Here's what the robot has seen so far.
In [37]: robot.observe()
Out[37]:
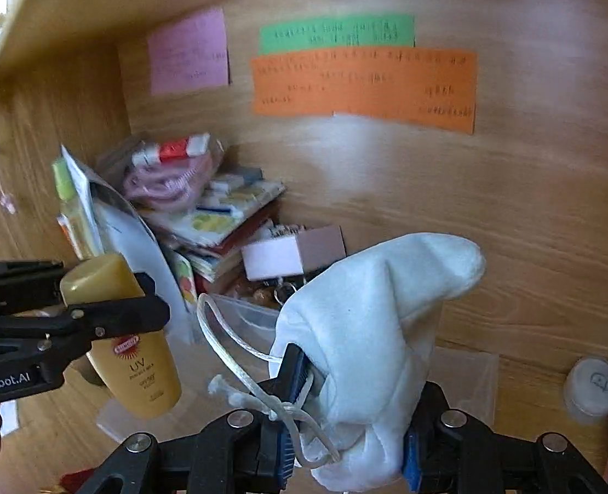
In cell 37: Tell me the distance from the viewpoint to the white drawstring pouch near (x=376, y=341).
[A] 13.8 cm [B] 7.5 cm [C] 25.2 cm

[B]

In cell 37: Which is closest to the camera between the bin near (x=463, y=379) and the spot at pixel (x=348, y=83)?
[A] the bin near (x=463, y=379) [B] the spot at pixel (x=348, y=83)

[A]

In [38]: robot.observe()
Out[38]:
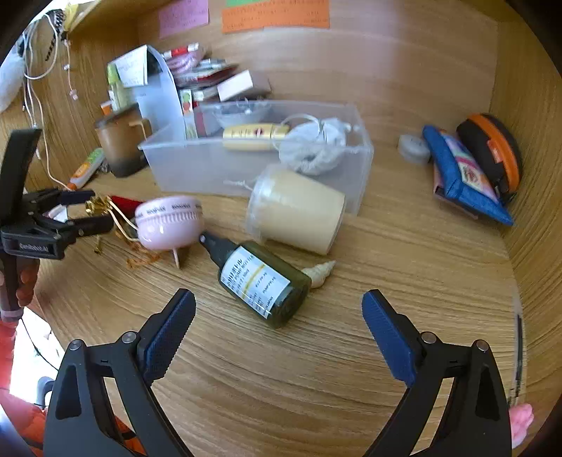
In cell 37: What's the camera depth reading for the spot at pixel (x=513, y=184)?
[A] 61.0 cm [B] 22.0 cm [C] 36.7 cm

[B]

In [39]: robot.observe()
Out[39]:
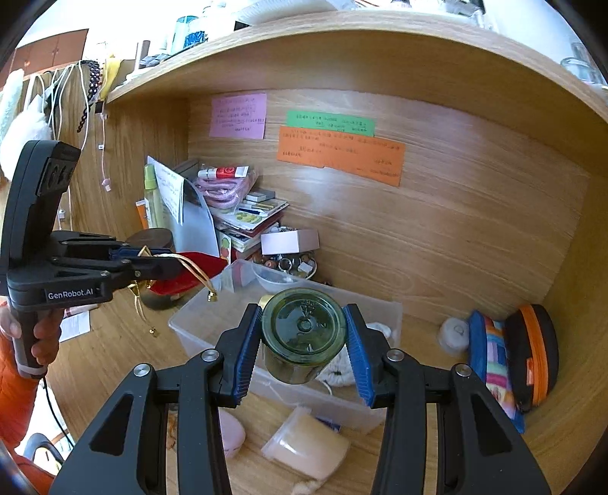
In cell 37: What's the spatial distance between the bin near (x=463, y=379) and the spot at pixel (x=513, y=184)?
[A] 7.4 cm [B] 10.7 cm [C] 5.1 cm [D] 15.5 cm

[D]

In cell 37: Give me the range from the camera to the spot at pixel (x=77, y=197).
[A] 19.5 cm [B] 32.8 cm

[B]

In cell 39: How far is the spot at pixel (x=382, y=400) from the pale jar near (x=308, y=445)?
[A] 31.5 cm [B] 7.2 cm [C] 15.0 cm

[C]

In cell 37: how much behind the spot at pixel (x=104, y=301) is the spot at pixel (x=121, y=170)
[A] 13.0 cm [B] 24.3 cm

[B]

